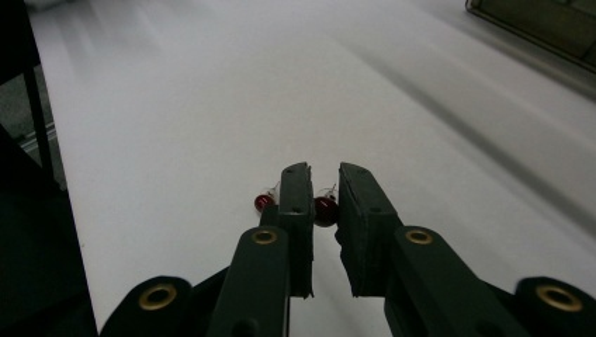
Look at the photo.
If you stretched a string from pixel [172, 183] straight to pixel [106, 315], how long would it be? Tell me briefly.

Estimated: 72mm.

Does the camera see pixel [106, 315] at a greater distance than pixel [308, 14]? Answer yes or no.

no

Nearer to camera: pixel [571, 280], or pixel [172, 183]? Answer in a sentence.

Pixel [571, 280] is nearer the lens.

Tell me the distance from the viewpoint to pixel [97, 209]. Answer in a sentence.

It's 176mm away.

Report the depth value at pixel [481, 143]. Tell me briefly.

Roughly 163mm.

